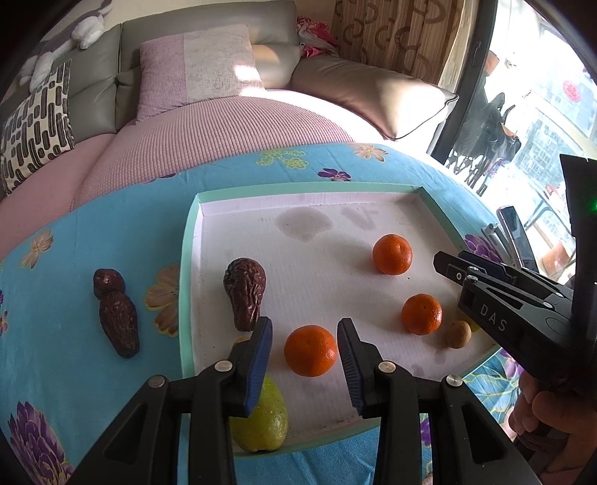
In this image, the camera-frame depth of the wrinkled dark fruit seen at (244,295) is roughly 157 mm.
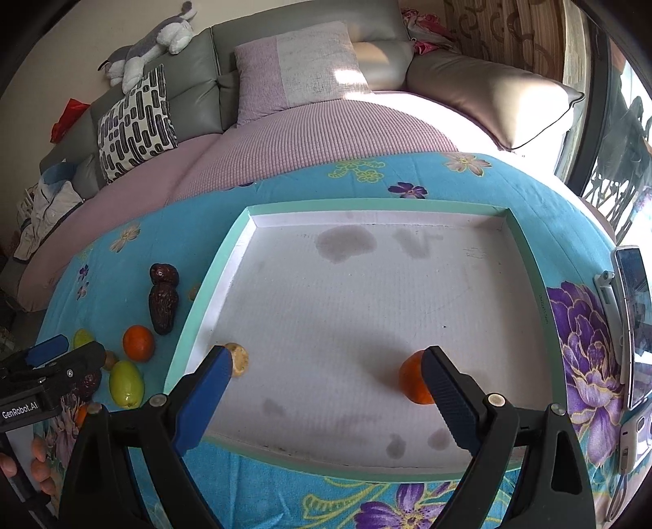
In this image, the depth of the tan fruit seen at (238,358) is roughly 175 mm.
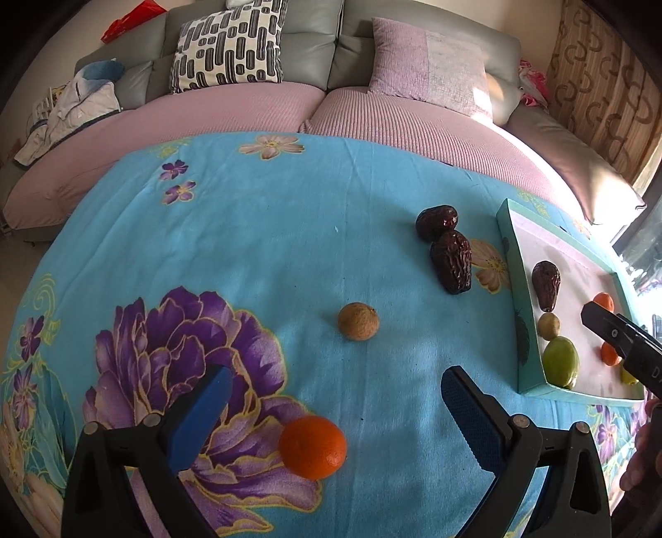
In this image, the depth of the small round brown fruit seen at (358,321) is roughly 152 mm.
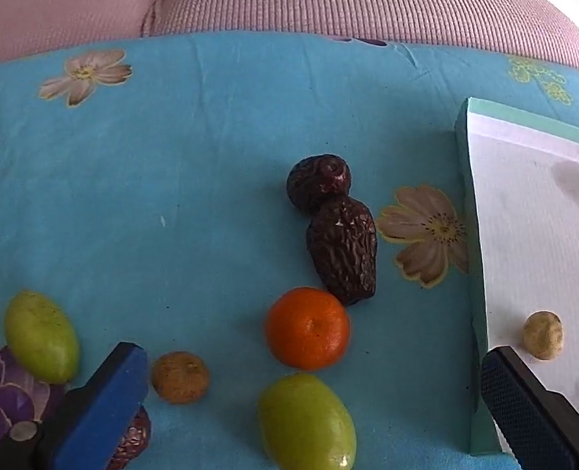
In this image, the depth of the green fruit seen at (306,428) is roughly 144 mm.
